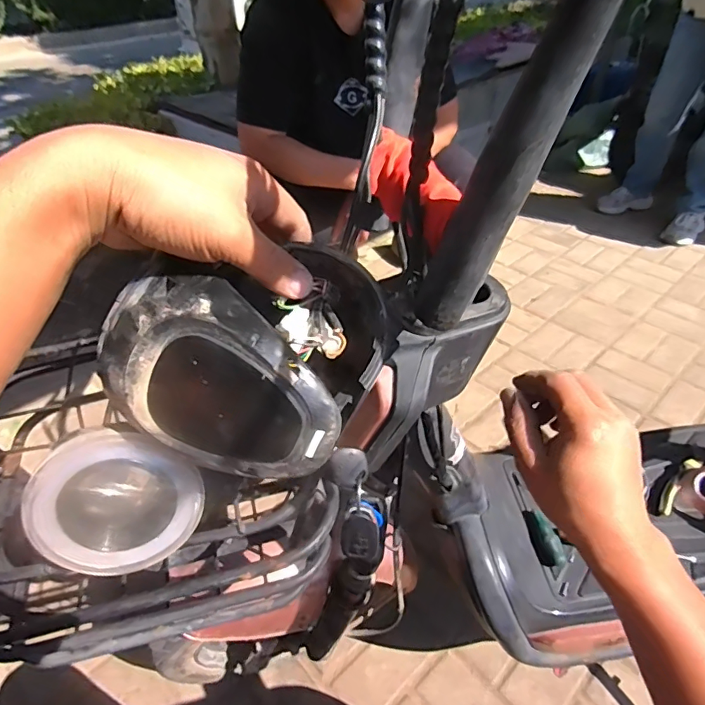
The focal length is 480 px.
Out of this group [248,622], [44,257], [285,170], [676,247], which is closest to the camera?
[44,257]

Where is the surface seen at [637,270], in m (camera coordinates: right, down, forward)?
(0.983, -0.281, 1.649)

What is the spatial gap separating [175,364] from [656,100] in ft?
6.986

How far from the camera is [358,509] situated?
1.202ft

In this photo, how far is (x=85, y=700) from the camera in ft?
2.609

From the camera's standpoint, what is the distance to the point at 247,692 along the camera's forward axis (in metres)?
0.765

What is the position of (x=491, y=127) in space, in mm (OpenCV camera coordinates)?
(676, -1095, 2366)

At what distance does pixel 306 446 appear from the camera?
0.830ft

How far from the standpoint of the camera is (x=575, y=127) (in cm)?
230.4

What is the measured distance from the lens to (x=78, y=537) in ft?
0.963

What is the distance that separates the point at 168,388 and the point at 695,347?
1542mm

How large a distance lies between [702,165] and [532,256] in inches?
24.49

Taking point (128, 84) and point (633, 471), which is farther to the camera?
point (128, 84)

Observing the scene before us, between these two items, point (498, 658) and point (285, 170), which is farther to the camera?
point (285, 170)

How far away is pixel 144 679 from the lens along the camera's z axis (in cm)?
82.3

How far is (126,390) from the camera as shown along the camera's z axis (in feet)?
0.829

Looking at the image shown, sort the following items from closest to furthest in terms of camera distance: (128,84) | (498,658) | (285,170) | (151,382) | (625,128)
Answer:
1. (151,382)
2. (498,658)
3. (285,170)
4. (625,128)
5. (128,84)

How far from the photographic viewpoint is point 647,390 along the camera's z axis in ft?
4.120

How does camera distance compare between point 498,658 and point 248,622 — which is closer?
point 248,622

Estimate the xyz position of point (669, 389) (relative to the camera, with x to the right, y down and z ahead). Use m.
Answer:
(0.839, 0.099, 1.252)

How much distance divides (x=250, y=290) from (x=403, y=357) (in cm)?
12.8

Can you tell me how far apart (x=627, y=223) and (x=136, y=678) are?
2.154 metres

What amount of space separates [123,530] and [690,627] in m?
0.346
